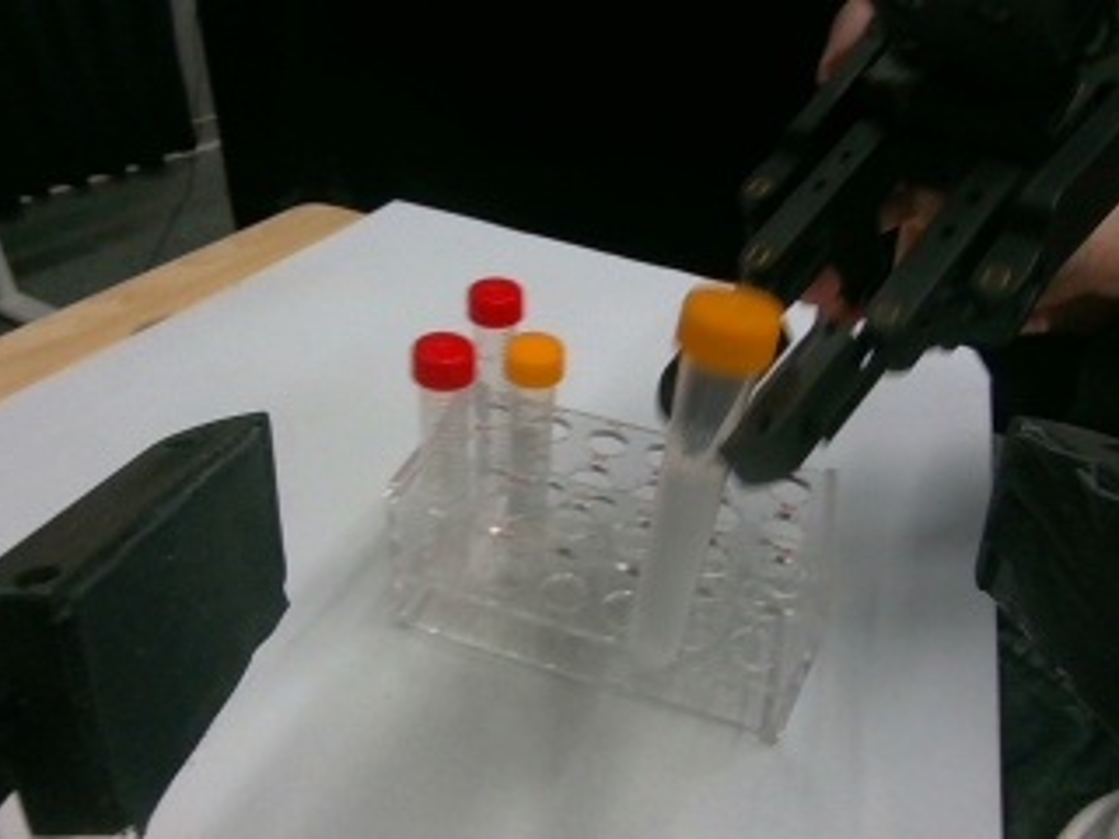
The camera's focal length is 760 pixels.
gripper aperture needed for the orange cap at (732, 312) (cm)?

2.0

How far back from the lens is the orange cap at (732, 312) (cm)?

15.4

